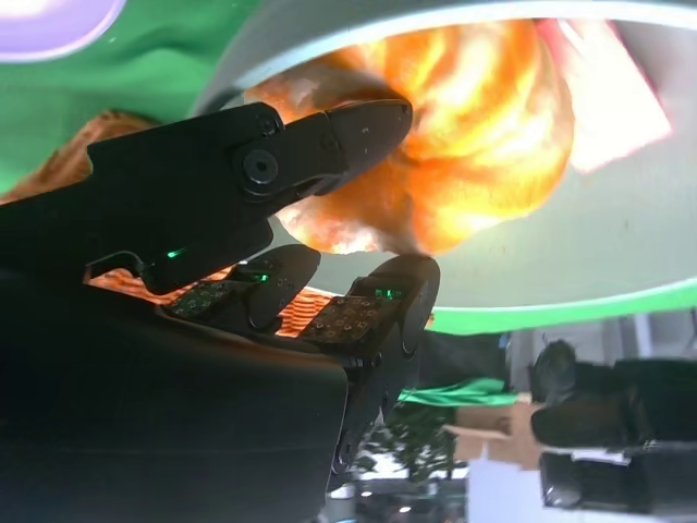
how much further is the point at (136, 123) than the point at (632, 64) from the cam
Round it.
About 0.10 m
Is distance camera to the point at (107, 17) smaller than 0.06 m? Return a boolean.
False
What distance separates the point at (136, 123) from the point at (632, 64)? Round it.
About 0.24 m
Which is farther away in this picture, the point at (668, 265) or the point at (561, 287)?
The point at (561, 287)
